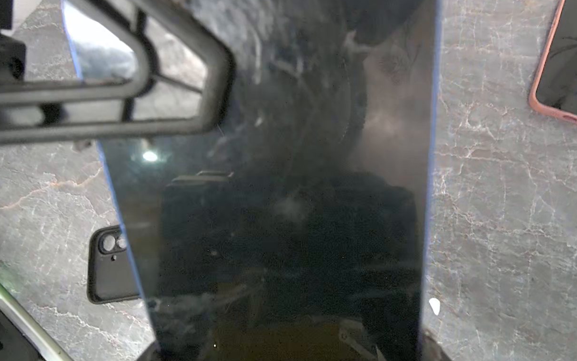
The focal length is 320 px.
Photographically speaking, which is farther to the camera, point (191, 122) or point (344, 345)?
point (344, 345)

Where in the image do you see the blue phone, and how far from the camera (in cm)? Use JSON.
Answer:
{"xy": [280, 198], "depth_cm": 7.0}

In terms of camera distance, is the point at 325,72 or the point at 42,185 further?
the point at 42,185

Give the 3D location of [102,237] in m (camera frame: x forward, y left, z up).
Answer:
(0.359, 0.207, -0.059)

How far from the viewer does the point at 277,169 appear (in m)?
0.07

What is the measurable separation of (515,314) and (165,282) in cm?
30.4

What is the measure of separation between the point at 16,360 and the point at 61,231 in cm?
12.4

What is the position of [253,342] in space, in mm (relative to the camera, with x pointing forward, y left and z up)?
(85, 9, -39)

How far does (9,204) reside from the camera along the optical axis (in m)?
0.40

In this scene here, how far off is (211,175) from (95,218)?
370mm

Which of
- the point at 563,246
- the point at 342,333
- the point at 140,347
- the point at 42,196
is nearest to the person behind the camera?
the point at 342,333

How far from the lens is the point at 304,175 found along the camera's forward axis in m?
0.07

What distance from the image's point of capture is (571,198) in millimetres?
291

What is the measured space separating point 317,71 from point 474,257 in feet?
0.96

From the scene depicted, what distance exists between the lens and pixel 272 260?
7.6 centimetres

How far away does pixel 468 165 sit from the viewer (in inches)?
12.43

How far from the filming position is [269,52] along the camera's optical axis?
2.35 inches

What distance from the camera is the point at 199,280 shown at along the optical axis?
7.8 cm
